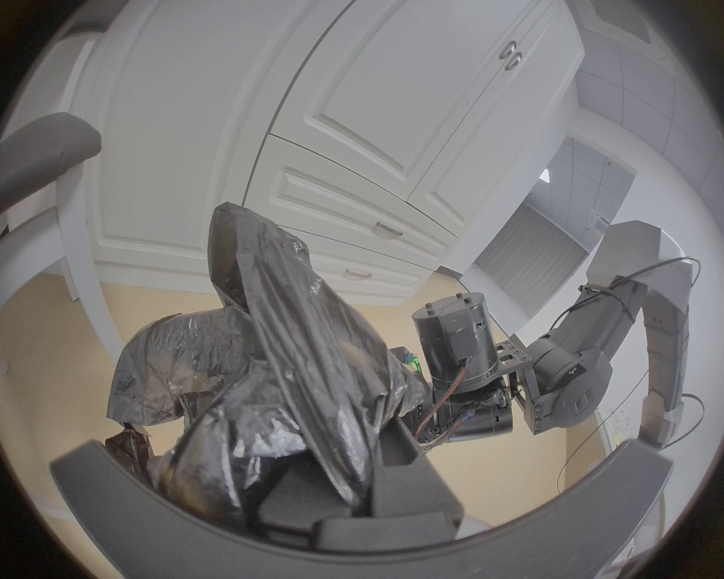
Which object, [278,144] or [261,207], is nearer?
[278,144]

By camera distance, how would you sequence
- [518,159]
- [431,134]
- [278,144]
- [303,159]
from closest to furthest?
[278,144], [303,159], [431,134], [518,159]

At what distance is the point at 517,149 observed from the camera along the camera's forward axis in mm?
521

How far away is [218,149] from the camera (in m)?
0.26

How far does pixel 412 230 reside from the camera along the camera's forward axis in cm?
62.4

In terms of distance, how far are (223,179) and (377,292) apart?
652mm

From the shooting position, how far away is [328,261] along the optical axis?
57.9 cm

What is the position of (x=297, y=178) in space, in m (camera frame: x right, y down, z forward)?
(-0.136, -0.237, 0.369)

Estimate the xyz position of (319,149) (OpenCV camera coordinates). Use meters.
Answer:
(-0.086, -0.288, 0.344)

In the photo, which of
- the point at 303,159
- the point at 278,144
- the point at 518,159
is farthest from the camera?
the point at 518,159

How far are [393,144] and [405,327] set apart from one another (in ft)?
2.42

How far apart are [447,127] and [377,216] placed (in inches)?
12.39

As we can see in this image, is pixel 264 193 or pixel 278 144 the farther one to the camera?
pixel 264 193

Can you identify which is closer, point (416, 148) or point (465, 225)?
point (416, 148)

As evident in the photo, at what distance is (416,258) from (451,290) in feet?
4.30

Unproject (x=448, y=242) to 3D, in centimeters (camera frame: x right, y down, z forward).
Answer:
(36.6, -19.7, 76.2)

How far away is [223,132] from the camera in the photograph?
0.24m

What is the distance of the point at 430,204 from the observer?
1.882ft

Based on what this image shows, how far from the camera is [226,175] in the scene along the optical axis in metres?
0.30

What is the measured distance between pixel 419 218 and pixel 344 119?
37.7 cm

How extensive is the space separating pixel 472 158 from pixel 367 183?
37.9 cm

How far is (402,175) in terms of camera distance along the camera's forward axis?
46.5cm

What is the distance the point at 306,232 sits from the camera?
0.47 metres
